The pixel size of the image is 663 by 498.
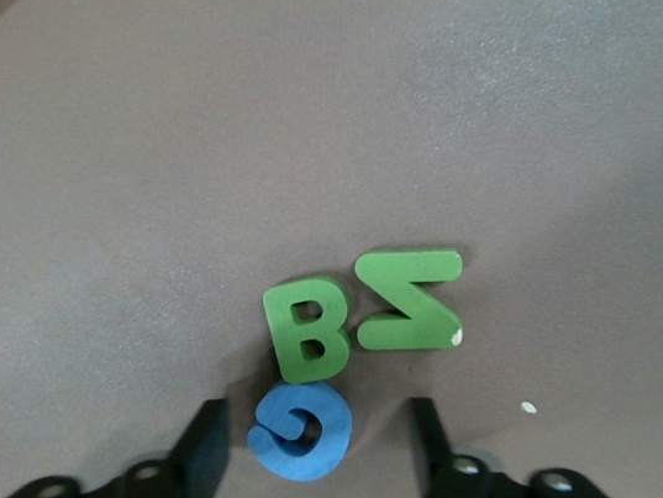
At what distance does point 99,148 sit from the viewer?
15.6cm

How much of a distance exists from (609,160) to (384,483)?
0.407 ft

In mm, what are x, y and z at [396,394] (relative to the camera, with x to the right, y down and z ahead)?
(21, 47, 153)

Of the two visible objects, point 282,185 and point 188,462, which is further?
point 282,185

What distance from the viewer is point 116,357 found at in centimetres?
16.3

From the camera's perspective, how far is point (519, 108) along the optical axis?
0.460 feet

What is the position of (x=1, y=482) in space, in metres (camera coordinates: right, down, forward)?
(-0.116, 0.082, 0.172)

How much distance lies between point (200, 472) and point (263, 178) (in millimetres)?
86

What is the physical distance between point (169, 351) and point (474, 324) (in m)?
0.100

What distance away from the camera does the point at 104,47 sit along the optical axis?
6.01 inches

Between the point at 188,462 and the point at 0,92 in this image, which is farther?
the point at 0,92

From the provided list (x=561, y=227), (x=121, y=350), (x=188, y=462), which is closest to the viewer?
(x=188, y=462)

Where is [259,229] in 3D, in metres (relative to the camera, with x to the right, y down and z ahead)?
(-0.023, -0.006, 0.153)

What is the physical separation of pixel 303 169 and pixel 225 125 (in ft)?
0.093

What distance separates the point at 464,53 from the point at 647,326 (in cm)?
10.0

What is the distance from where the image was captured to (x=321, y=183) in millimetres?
149

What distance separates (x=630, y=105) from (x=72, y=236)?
180 millimetres

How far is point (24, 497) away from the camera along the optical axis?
10.4 centimetres

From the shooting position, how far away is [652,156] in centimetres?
13.7

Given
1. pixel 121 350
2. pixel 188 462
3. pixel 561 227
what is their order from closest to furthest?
pixel 188 462 < pixel 561 227 < pixel 121 350

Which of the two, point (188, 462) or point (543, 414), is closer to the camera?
point (188, 462)

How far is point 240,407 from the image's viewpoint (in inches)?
6.29

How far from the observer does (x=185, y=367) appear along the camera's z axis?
16.1cm
